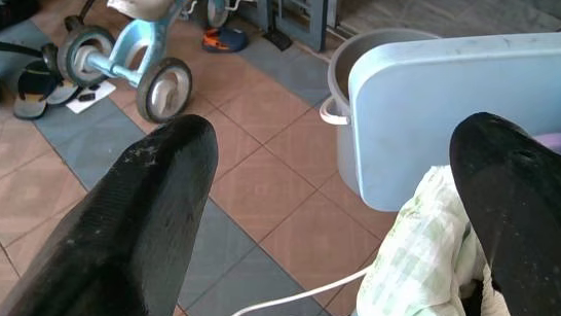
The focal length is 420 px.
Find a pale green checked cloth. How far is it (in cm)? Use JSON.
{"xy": [431, 256], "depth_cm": 25.7}
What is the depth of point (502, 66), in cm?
31.9
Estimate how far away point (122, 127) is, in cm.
106.5
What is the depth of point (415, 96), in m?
0.333
